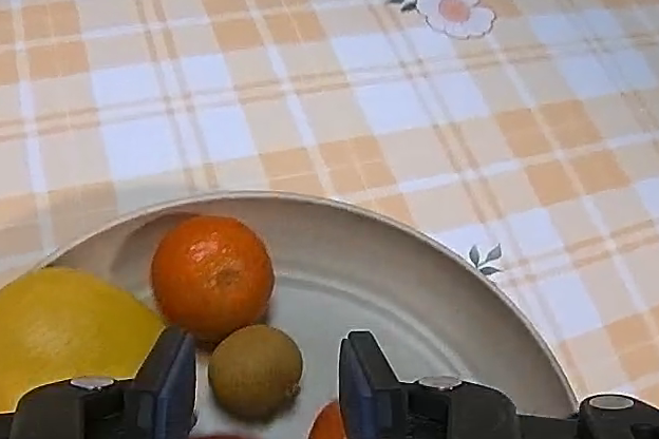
A tray lid slides in from the camera's right side. Which is hidden first: the yellow lemon or the small brown fruit at column 255, row 371? -> The small brown fruit
If the column index for the yellow lemon were accidentally copied from the small brown fruit at column 255, row 371, would it be too small or too large, with columns numbered left to right? -> Too large
To move the beige plate at column 492, row 324 off the picture by the shortest route, should it be slid left or right? -> Right
